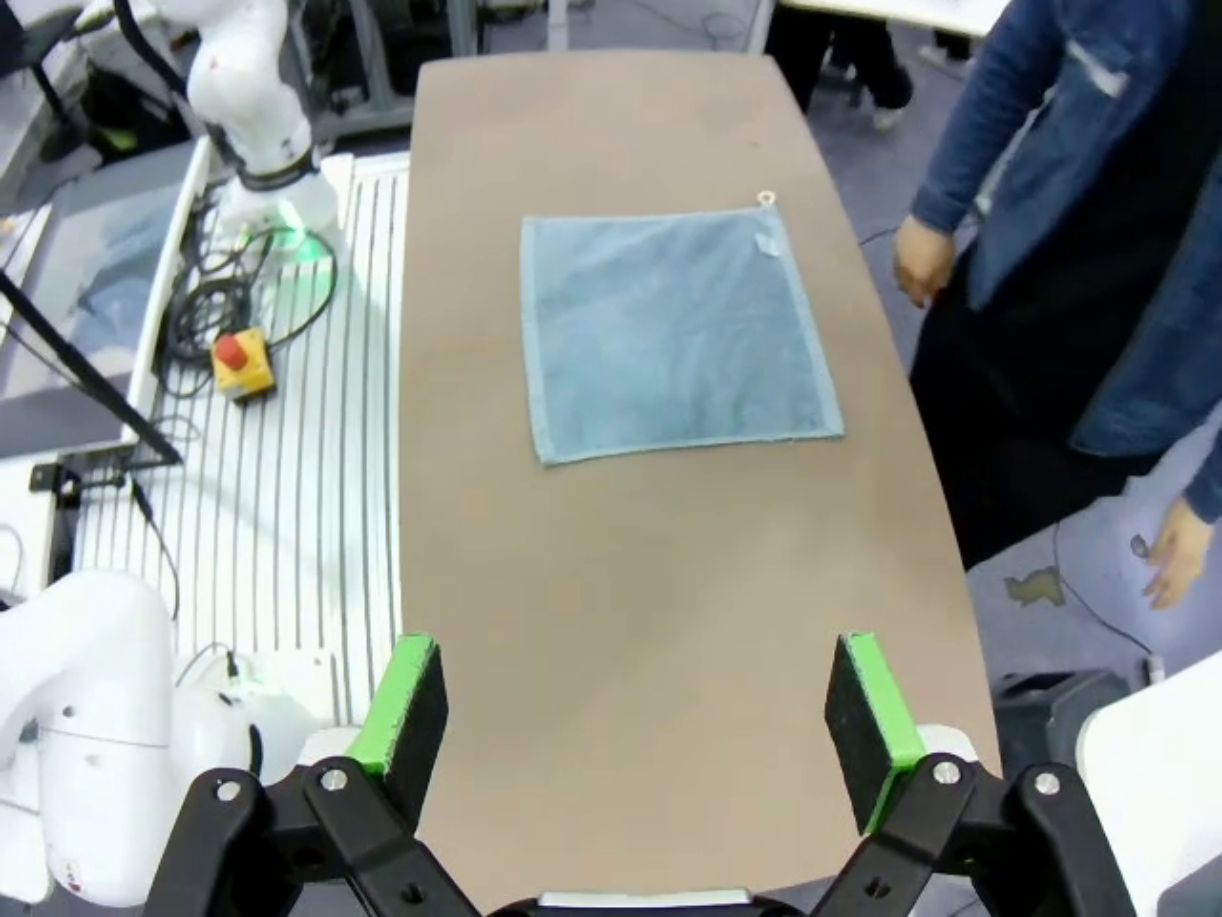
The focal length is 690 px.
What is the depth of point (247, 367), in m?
0.83
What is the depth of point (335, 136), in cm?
195.4
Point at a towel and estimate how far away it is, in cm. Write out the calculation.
Location: (678, 335)
Edges: (523, 343), (810, 314)
Size in pixels = sqrt((810 - 523)^2 + (343 - 314)^2) = 288 px
Physical size ≈ 34.9 cm
Distance from the camera = focal length * physical size / size in pixels = 690 * 34.9 / 288 = 83.6 cm
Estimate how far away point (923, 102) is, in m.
2.44
